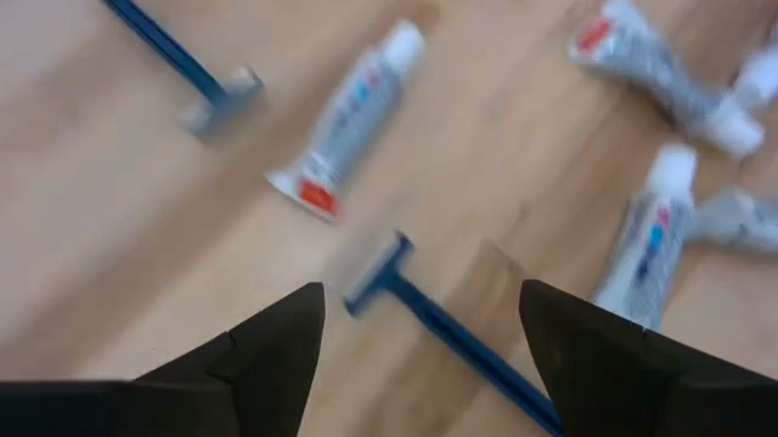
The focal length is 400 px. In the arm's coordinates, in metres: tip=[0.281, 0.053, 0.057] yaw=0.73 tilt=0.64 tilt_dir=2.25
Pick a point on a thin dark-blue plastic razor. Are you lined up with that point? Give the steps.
Thin dark-blue plastic razor: at (444, 322)
Going straight down, the gripper lands at: (408, 309)
Offset right in the image ~ 0.016 m
Offset up in the image ~ -0.005 m
Image right, in the arm's axes = (cos(yaw), sin(yaw)) = (cos(0.73), sin(0.73)) = (0.745, 0.667)
Image up, in the arm's axes = (-sin(yaw), cos(yaw)) = (-0.667, 0.745)
Move = offset right * image right + offset up * image up = 0.016 * (0.745, 0.667) + (-0.005) * (-0.667, 0.745) = (0.015, 0.007) m
Goal = tip + move = (0.281, 0.053) + (0.015, 0.007) = (0.296, 0.060) m
Distance to move = sqrt(0.015**2 + 0.007**2) = 0.017 m
Lined up (within 0.02 m)? 0.017 < 0.02, so yes
